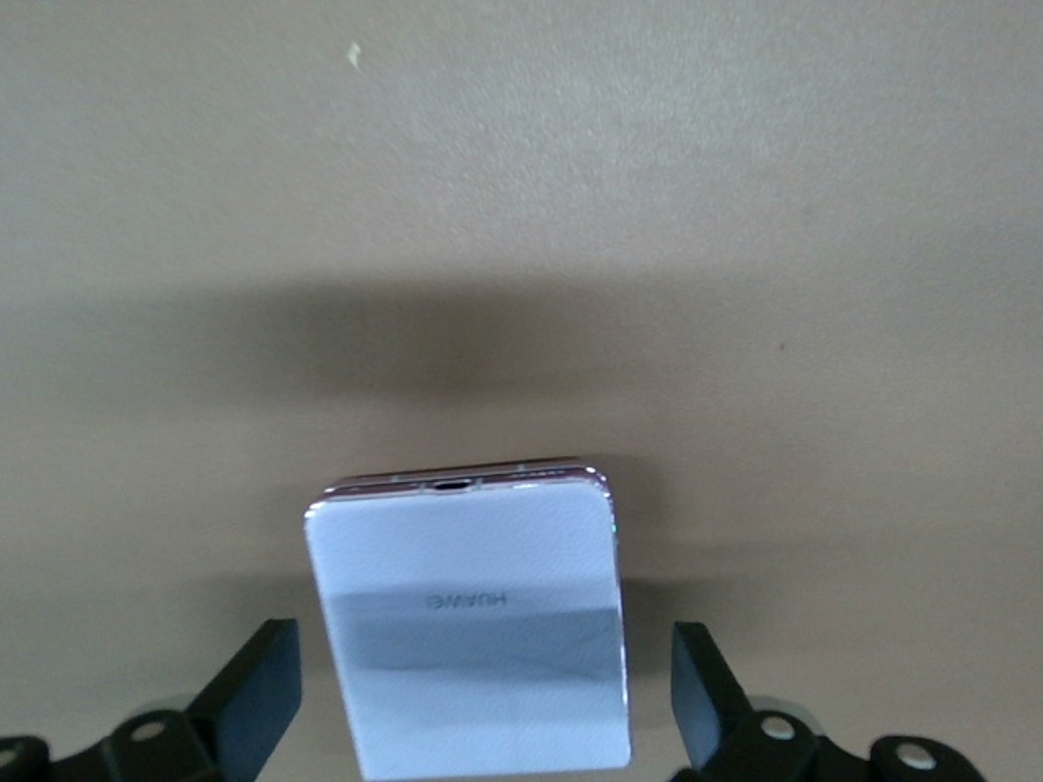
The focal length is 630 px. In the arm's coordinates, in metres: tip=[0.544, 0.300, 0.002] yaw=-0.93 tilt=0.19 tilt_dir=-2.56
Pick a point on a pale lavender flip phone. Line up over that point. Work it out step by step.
Pale lavender flip phone: at (473, 618)
Going straight down, the gripper lands at: (486, 636)
Offset right in the image ~ -0.002 m
Offset up in the image ~ 0.010 m
Image right, in the arm's axes = (cos(yaw), sin(yaw)) = (cos(-0.93), sin(-0.93)) = (0.598, -0.802)
Image up, in the arm's axes = (-sin(yaw), cos(yaw)) = (0.802, 0.598)
Move = offset right * image right + offset up * image up = -0.002 * (0.598, -0.802) + 0.010 * (0.802, 0.598) = (0.007, 0.008) m
Goal = tip + move = (0.544, 0.300) + (0.007, 0.008) = (0.551, 0.308) m
Length of the move = sqrt(0.007**2 + 0.008**2) = 0.011 m
Already lined up (within 0.02 m)? 0.011 < 0.02, so yes
